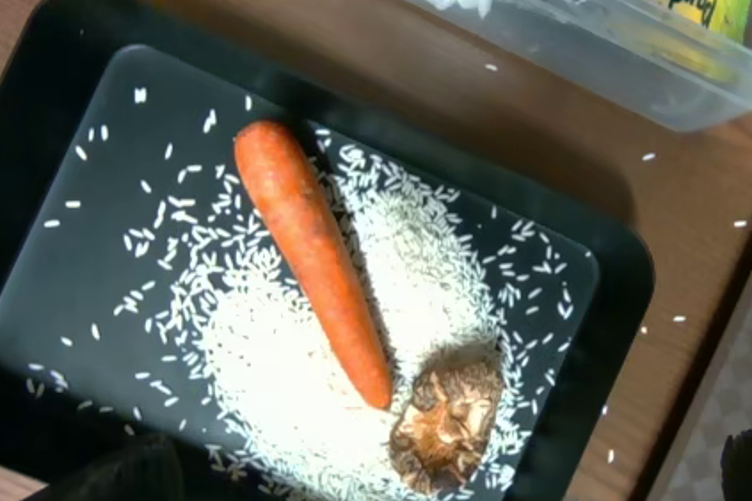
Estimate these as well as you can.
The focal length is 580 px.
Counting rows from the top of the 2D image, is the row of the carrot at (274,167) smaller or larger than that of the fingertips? smaller
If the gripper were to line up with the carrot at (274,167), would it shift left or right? left
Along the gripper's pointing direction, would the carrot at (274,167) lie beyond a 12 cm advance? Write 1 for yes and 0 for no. 1
